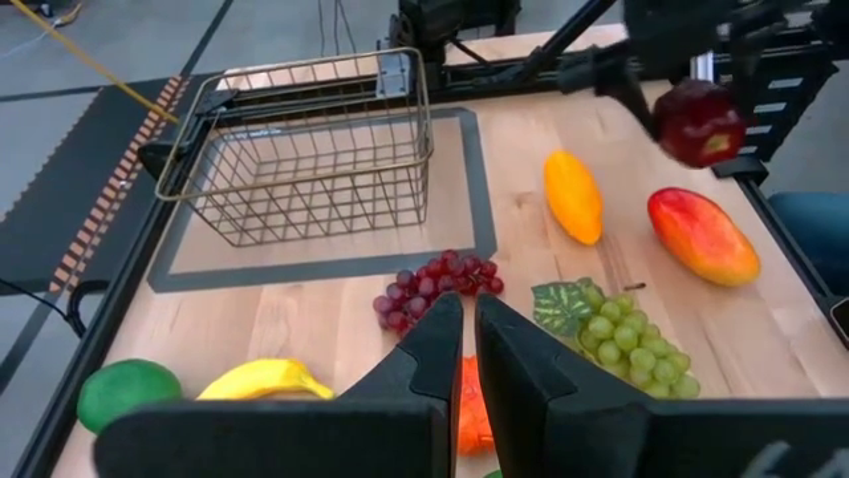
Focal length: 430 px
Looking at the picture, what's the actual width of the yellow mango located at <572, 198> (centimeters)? Roughly 5.5 centimeters.
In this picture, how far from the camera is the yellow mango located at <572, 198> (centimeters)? Roughly 45.5 centimeters.
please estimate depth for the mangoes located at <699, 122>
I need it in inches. Roughly 13.4 inches.
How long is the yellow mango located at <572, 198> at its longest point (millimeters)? Roughly 110 millimeters.
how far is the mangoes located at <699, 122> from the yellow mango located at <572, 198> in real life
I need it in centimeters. Roughly 14.1 centimeters.
